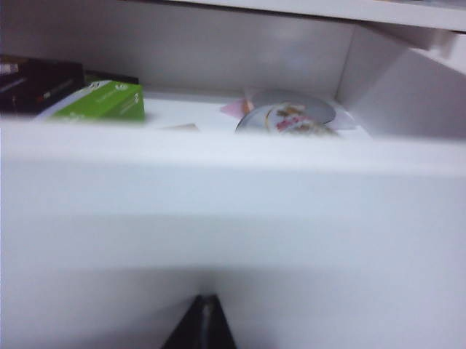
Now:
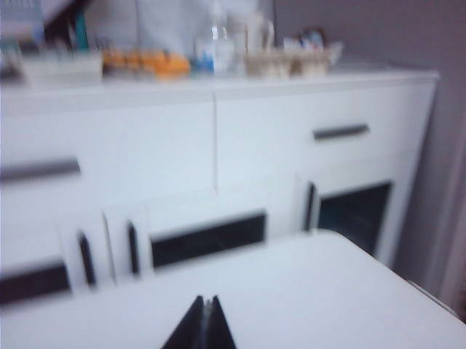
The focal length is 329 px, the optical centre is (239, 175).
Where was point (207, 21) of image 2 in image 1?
out of view
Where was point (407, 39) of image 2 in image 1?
out of view
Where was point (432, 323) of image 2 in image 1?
out of view
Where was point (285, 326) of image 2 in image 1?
out of view
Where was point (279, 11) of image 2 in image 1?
out of view
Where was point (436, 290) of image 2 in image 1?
out of view
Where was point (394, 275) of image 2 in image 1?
out of view
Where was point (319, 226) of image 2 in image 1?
out of view
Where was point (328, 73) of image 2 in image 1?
out of view
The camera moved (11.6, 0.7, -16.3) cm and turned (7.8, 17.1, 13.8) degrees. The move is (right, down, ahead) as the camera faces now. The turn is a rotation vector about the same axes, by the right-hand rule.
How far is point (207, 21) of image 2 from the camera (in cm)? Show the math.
In image 1: out of view, so can't triangulate
Estimated depth ≈ 63.3 cm
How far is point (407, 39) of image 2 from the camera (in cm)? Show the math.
In image 1: out of view, so can't triangulate
Estimated depth ≈ 85.2 cm
